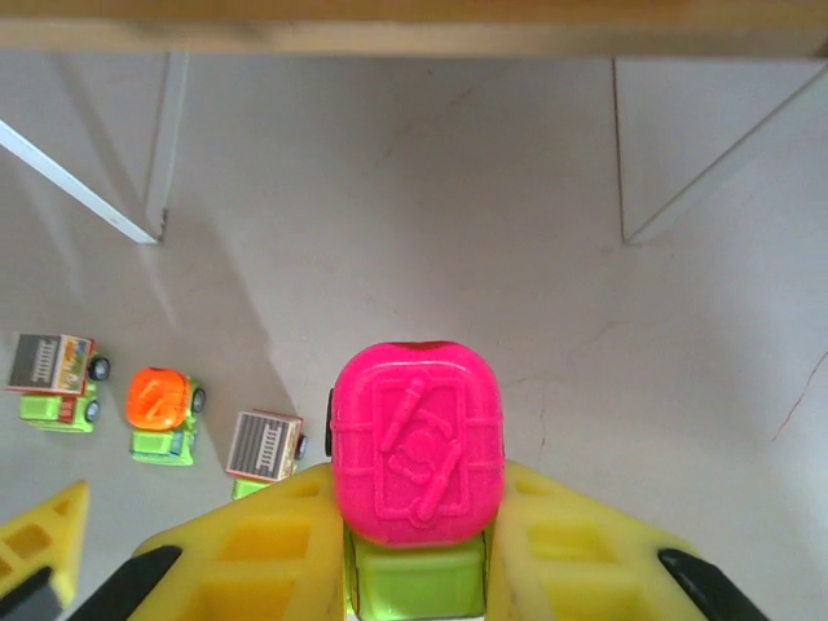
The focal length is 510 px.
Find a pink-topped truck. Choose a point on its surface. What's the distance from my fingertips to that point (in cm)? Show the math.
Where the fingertips would meet: pixel (418, 492), depth ≈ 9.4 cm
Pink-topped truck: pixel (417, 440), depth ≈ 6.8 cm
Forward = object depth - fingertip depth = 6.8 - 9.4 = -2.6 cm
Right of the fingertips ≈ -0.1 cm
Down from the fingertips ≈ -1.6 cm
Distance = sqrt(forward^2 + right^2 + down^2) = sqrt((-2.6)^2 + (-0.1)^2 + (-1.6)^2) = 3.1 cm
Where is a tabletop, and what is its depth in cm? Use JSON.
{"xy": [518, 194], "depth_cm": 30.1}
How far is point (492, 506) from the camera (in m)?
0.07
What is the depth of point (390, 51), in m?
0.15
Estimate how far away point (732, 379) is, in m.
0.28
